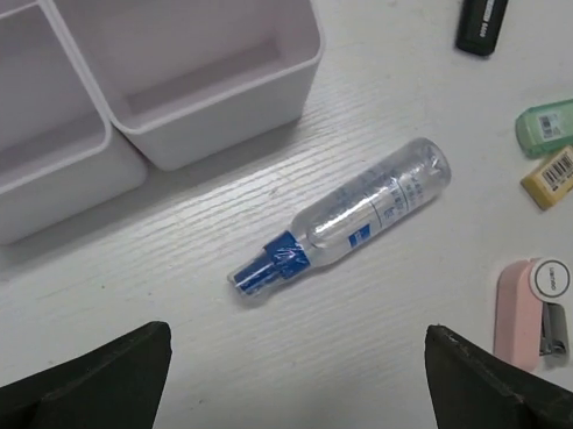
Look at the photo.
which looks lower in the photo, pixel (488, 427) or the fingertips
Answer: pixel (488, 427)
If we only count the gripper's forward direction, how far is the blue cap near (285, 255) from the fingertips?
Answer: 81 millimetres
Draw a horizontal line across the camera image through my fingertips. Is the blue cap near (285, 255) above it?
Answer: yes
